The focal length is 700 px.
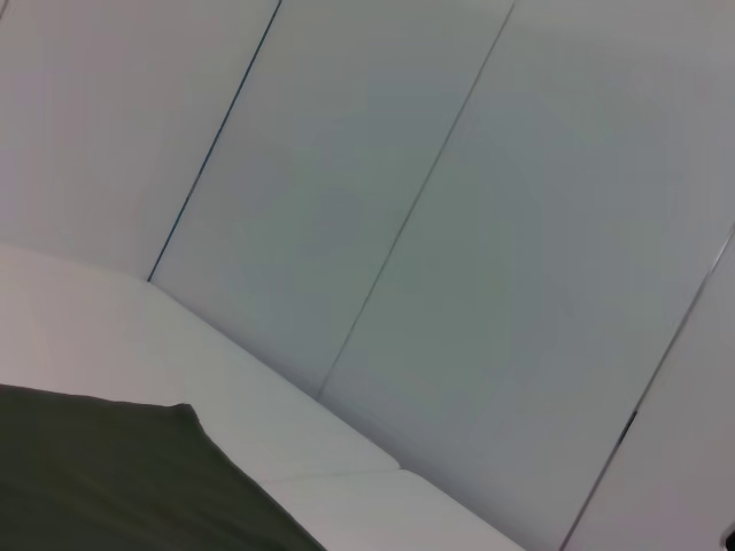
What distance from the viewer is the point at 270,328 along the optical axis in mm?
1112

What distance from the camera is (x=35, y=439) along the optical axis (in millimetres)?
524

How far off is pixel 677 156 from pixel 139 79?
76.0 centimetres

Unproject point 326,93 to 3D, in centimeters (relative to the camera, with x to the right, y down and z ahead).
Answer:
(-5.4, -30.2, 113.1)

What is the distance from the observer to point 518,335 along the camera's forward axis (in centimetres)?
92.7

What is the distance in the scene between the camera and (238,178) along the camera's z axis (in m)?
1.19

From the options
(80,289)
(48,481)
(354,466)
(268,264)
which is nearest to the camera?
(48,481)

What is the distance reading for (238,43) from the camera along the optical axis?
1165 mm

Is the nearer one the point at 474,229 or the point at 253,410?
the point at 253,410

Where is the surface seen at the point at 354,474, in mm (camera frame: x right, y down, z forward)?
(-6, 221, 796)

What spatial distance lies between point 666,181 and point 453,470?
0.46 meters

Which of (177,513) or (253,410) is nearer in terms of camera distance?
(177,513)

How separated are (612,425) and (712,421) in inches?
4.27

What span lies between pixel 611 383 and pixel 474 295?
0.687 ft

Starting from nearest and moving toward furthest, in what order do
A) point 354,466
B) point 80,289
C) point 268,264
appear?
point 354,466
point 80,289
point 268,264

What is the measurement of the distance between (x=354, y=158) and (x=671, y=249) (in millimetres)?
476

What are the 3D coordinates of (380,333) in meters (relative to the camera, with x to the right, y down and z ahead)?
(0.030, 0.078, 1.021)

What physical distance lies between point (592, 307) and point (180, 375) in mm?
515

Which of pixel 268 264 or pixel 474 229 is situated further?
pixel 268 264

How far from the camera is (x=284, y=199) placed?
1138mm

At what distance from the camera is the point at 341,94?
3.666 feet

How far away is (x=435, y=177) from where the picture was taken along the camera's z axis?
1.02 m

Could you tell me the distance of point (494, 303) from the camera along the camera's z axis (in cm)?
94.9
